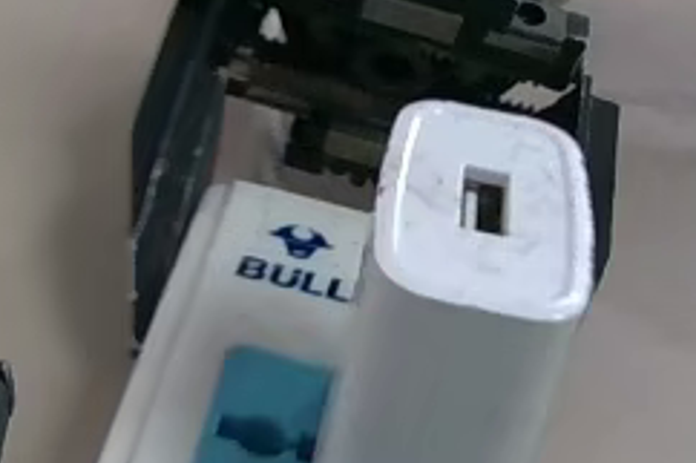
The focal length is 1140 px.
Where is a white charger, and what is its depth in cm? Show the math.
Pixel: (478, 277)
Opposite edges: (351, 326), (558, 374)
Apparent size = √((558 − 351)² + (374 − 326)²) = 212 px
Actual size ≈ 2.2 cm
Distance = focal length × actual size ÷ apparent size = 1140 × 2.2 ÷ 212 = 11.8 cm
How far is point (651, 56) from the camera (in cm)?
36.4
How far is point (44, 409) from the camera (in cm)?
20.3
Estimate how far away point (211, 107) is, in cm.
21.3
